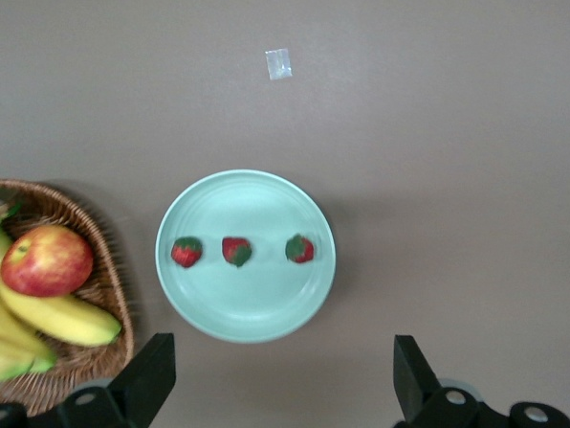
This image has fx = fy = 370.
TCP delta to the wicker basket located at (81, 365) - left 26.2 centimetres; down 15.6 centimetres; forward 26.2 centimetres
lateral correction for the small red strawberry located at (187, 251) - left
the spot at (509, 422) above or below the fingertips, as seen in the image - below
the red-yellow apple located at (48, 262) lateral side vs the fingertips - left
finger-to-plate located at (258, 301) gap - 28.5 centimetres
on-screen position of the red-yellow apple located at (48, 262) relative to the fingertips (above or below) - above
